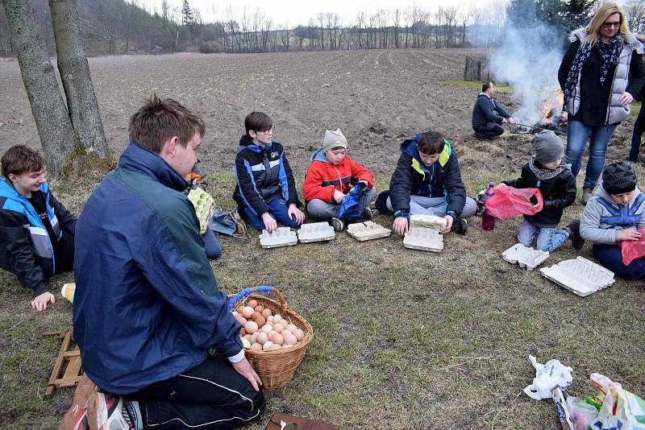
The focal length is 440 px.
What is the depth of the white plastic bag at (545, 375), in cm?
270.5
